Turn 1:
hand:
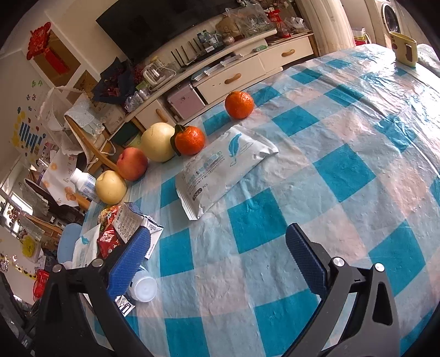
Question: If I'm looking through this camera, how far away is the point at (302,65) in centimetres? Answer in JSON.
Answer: {"result_cm": 30.1}

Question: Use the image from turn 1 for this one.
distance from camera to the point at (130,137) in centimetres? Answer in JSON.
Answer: {"result_cm": 140.9}

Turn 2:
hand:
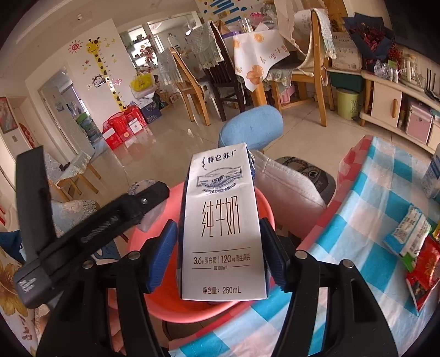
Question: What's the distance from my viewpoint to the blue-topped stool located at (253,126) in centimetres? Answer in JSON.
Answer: {"result_cm": 49.3}

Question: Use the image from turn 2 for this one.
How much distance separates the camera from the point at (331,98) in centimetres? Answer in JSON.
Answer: {"result_cm": 111.5}

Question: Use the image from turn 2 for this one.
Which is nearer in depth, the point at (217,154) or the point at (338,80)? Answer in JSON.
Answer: {"result": "point at (217,154)"}

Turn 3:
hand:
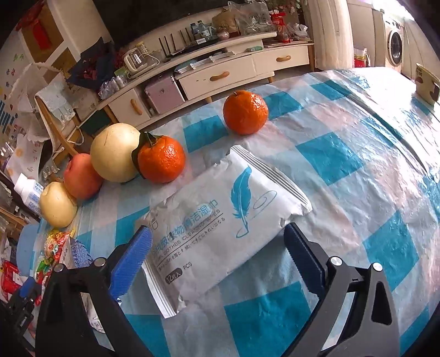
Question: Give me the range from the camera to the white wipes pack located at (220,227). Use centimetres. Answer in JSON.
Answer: {"result_cm": 11.2}

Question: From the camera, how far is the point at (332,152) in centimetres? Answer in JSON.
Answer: {"result_cm": 13.9}

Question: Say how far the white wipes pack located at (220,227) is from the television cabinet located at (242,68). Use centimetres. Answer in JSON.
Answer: {"result_cm": 124.2}

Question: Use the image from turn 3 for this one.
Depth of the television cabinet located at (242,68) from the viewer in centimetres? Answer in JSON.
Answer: {"result_cm": 101.8}

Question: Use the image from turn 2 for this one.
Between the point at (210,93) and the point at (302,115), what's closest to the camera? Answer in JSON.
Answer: {"result": "point at (302,115)"}

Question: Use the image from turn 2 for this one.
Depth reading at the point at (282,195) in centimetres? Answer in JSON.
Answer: {"result_cm": 28.0}

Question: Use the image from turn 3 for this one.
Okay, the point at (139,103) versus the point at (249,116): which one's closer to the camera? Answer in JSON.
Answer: {"result": "point at (249,116)"}

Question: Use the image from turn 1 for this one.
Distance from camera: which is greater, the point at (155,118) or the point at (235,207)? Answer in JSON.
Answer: {"result": "point at (155,118)"}

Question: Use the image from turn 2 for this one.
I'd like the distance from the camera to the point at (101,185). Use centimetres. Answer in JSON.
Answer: {"result_cm": 165.9}

